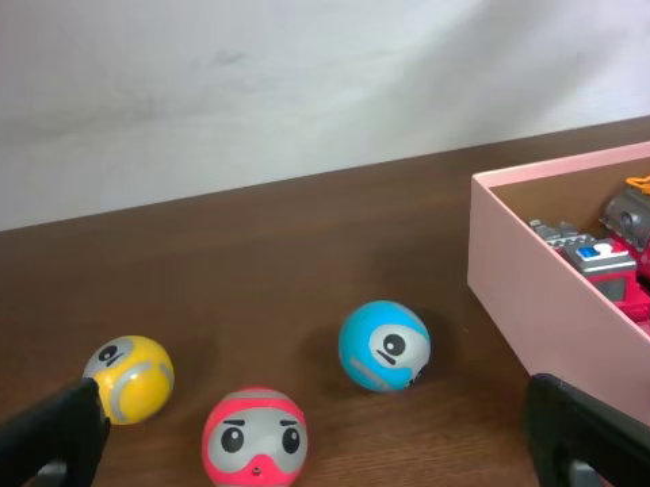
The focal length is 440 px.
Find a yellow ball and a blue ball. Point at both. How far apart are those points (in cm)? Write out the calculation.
Yellow ball: at (129, 367), depth ≈ 27.6 cm
Blue ball: at (385, 344), depth ≈ 26.3 cm
Offset across the image ≈ 16.0 cm
Depth offset = 27.6 − 26.3 = 1.3 cm
Distance = √(offset across the image² + depth offset²) = √(16.0² + 1.3²) = 16.1 cm
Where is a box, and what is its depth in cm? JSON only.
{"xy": [574, 338], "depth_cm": 22.5}
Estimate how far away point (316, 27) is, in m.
0.523
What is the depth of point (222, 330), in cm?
37.2
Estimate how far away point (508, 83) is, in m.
0.575
